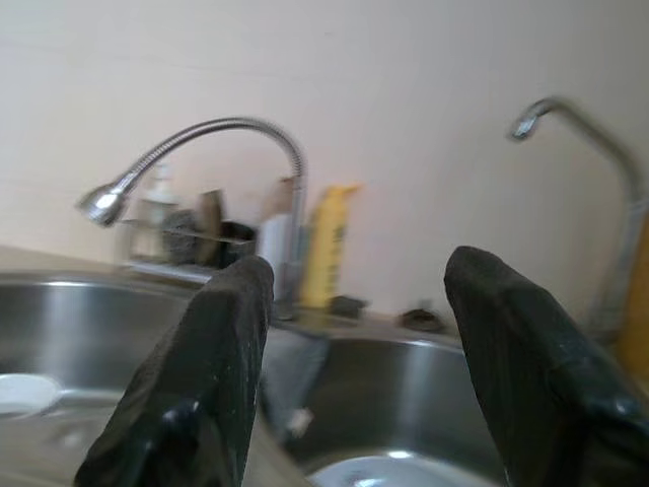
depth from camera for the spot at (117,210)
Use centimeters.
45.3 cm
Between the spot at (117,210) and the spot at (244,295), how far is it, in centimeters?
43.7 cm
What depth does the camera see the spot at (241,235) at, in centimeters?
64.1 cm
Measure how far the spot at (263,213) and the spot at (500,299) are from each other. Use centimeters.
61.9 cm
